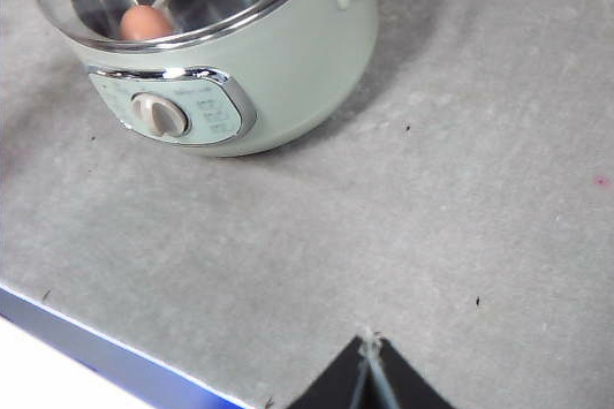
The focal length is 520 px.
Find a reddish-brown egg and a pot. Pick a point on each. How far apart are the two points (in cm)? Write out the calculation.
Reddish-brown egg: pixel (144, 21), depth ≈ 41.6 cm
Pot: pixel (217, 66), depth ≈ 34.2 cm
Gap in the image plane ≈ 10.1 cm
Depth gap = 41.6 - 34.2 = 7.4 cm
Distance = sqrt(gap in the image plane^2 + depth gap^2) = sqrt(10.1^2 + 7.4^2) = 12.5 cm
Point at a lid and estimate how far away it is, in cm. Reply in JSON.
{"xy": [171, 7], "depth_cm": 44.6}
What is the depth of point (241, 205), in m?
0.429
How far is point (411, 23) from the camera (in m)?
0.487
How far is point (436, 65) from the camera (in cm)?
46.1
